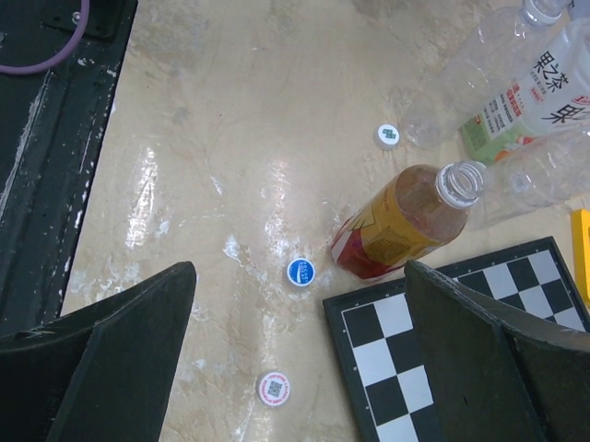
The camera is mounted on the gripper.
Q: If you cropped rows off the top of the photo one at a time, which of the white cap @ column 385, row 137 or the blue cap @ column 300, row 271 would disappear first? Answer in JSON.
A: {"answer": "the white cap"}
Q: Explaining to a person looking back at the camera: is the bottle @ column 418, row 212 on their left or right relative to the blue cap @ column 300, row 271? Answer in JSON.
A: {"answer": "left"}
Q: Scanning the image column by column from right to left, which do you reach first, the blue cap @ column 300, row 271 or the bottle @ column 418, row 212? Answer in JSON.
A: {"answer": "the bottle"}
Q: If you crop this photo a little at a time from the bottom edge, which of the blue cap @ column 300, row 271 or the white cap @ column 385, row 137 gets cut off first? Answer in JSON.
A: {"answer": "the blue cap"}
